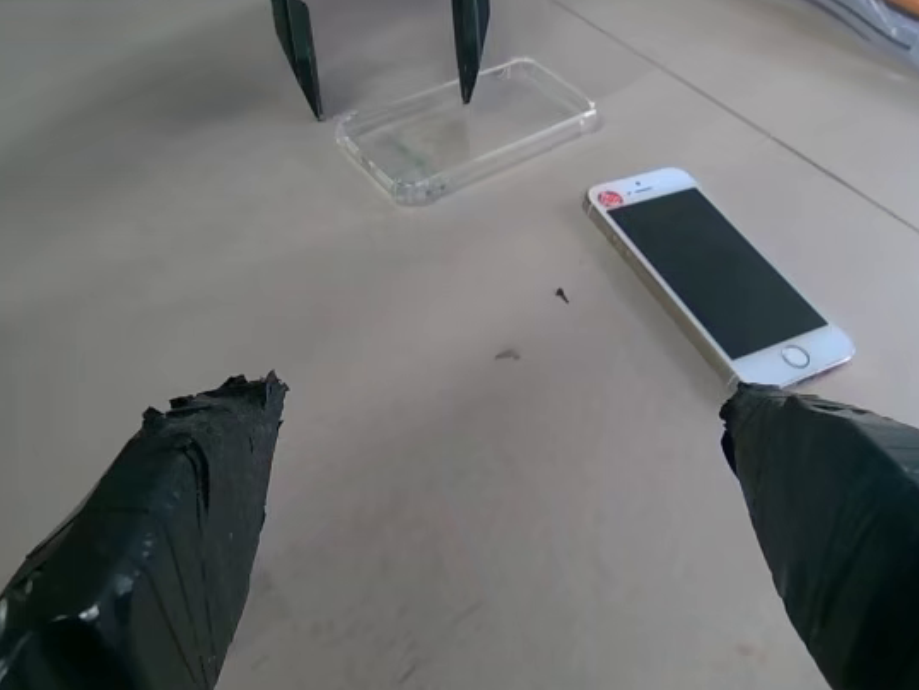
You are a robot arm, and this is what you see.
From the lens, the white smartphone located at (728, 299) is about 269 mm away.
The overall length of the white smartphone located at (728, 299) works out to 122 mm.
